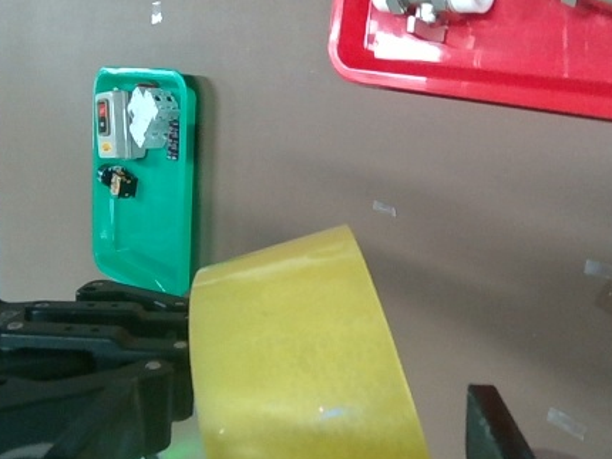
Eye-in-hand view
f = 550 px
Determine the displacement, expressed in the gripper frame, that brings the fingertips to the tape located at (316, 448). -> 2 millimetres to the right, 13 millimetres down, 6 millimetres back
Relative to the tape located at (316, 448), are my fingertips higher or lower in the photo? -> higher
